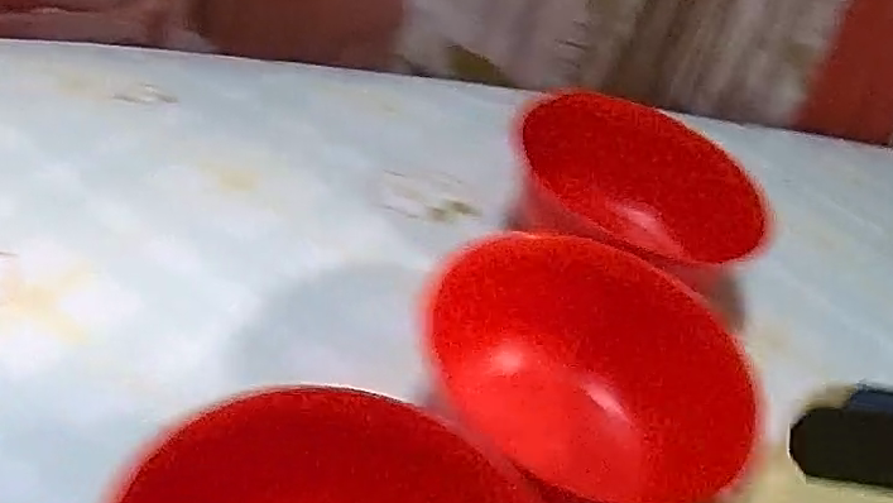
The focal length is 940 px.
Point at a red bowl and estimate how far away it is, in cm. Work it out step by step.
Position in the image: (575, 359)
Edge pixels: (465, 250), (716, 493)
Apparent size = √((716 − 465)² + (493 − 250)²) = 349 px
Actual size ≈ 11.8 cm
Distance = focal length × actual size ÷ apparent size = 940 × 11.8 ÷ 349 = 31.8 cm
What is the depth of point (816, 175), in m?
0.52
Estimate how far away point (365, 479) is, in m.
0.27
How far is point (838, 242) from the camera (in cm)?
47.3
